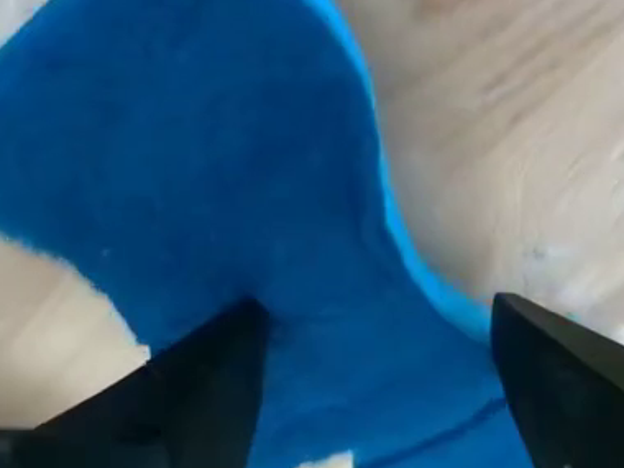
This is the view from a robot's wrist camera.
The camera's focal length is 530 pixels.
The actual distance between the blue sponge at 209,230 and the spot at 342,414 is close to two inches.
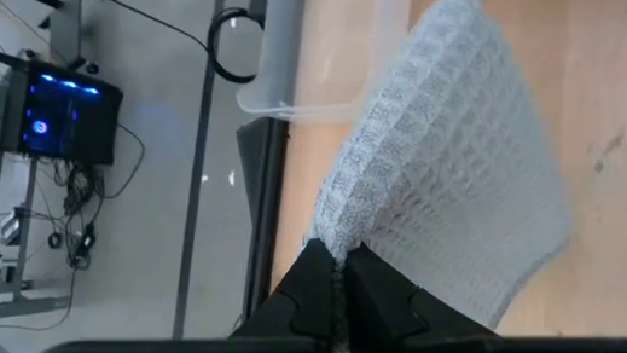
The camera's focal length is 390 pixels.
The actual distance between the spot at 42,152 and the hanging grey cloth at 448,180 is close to ninety-three inches.
